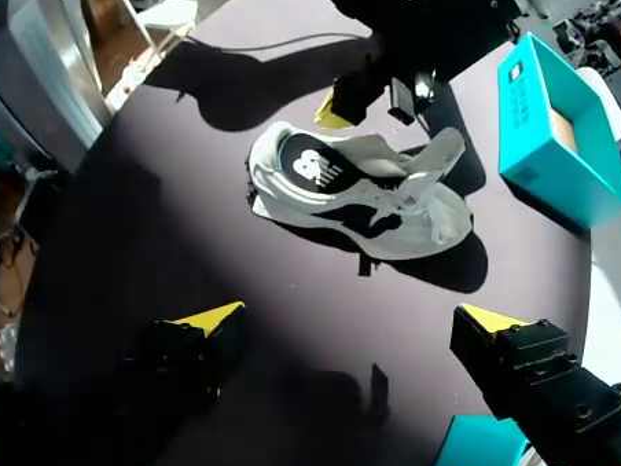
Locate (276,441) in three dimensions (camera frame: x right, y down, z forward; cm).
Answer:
(-5.1, 25.5, 28.5)

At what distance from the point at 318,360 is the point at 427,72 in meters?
0.312

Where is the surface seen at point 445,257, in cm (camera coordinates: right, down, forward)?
(18.9, 3.8, 37.6)

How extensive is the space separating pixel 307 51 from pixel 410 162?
0.315m

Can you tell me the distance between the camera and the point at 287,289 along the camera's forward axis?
0.339m

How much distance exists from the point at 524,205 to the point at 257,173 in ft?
1.517

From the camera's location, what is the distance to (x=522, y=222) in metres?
0.413

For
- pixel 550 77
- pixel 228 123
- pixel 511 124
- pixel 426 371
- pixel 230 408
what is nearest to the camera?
pixel 230 408

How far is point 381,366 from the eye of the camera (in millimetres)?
327

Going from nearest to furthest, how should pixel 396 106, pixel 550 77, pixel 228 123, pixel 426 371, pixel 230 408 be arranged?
pixel 396 106 → pixel 230 408 → pixel 426 371 → pixel 228 123 → pixel 550 77

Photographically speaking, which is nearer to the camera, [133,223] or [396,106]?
[396,106]

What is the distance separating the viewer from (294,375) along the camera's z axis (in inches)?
12.32

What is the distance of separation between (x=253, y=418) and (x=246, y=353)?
84 millimetres

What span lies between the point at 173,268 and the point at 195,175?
0.407ft

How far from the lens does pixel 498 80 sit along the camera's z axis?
1.680 ft

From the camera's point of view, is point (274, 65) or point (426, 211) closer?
point (426, 211)

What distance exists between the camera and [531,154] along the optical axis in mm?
352

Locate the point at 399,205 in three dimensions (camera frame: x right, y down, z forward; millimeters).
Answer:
(90, -28, 285)

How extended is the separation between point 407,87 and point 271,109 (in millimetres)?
289

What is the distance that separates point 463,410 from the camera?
0.317m

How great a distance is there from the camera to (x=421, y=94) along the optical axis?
154 millimetres

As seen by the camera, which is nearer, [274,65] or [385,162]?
[385,162]

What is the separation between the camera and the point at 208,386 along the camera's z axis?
0.084 metres
